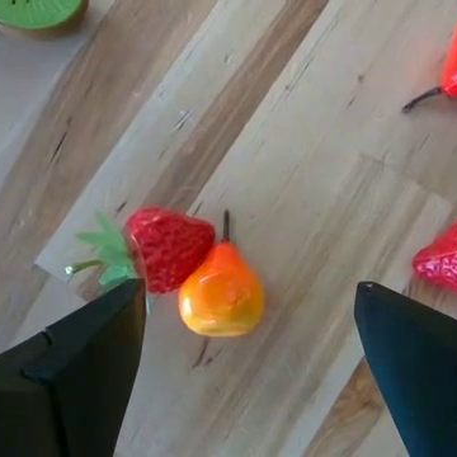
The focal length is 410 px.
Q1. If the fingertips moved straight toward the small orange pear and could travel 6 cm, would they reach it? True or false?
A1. True

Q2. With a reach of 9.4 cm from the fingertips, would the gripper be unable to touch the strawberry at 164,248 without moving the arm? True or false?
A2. False

